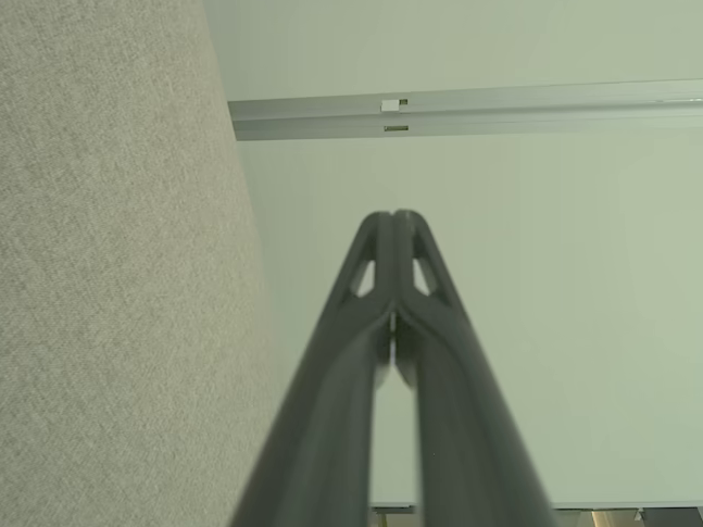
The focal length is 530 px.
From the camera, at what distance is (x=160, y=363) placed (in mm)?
304

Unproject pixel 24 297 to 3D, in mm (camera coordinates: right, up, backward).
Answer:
(-120, -12, -202)

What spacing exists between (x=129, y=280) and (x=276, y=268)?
2.060 ft

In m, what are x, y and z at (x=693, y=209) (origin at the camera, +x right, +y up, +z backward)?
(0.480, 0.075, -0.718)

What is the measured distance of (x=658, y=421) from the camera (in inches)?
40.37

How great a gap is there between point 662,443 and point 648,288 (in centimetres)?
42.4

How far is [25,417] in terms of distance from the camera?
205 millimetres

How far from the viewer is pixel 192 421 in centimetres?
34.6

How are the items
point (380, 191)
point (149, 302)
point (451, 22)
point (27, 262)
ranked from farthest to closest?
point (380, 191) > point (451, 22) > point (149, 302) > point (27, 262)

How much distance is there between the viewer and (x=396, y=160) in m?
0.73

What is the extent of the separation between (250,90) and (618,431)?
939mm

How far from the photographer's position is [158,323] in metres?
0.30

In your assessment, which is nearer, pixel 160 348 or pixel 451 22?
pixel 160 348

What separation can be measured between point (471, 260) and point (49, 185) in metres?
0.69

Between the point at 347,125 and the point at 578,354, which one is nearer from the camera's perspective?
the point at 347,125

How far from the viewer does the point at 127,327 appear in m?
0.27

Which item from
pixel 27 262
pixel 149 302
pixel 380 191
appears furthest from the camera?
pixel 380 191

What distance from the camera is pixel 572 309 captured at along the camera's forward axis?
874 millimetres

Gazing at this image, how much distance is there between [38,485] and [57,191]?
113 millimetres

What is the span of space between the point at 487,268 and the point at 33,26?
73.1cm

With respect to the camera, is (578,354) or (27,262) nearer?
(27,262)

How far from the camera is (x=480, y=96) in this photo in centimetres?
65.0

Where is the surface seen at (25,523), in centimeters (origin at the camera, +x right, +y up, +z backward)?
(-11.9, -9.4, -20.7)
